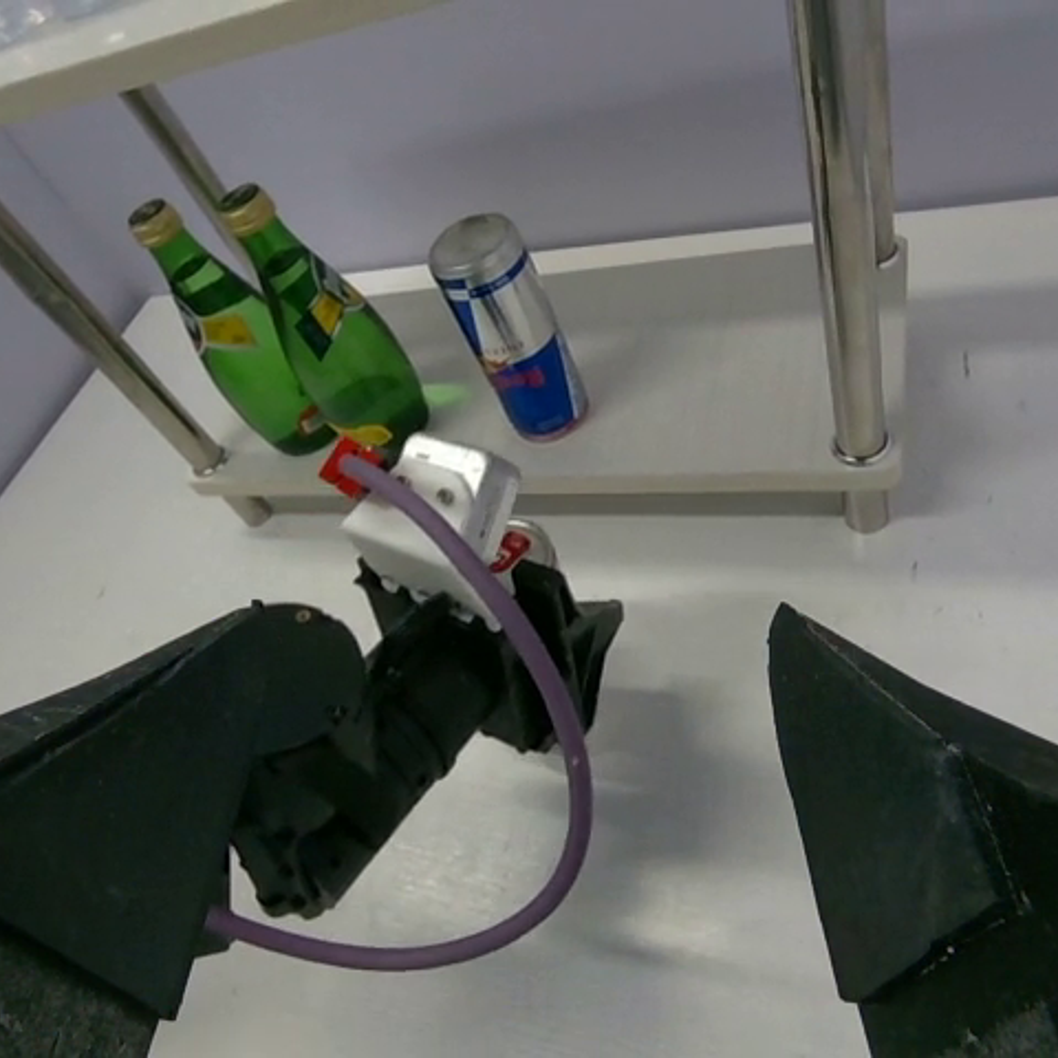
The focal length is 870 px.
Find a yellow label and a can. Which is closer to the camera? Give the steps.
Yellow label: pixel (228, 331), depth ≈ 53.3 cm
Can: pixel (481, 265), depth ≈ 44.6 cm
Comparison: 44.6 < 53.3
Closer to the camera: can
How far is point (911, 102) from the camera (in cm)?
60.0
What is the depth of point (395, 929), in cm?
45.5
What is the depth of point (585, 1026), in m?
0.398
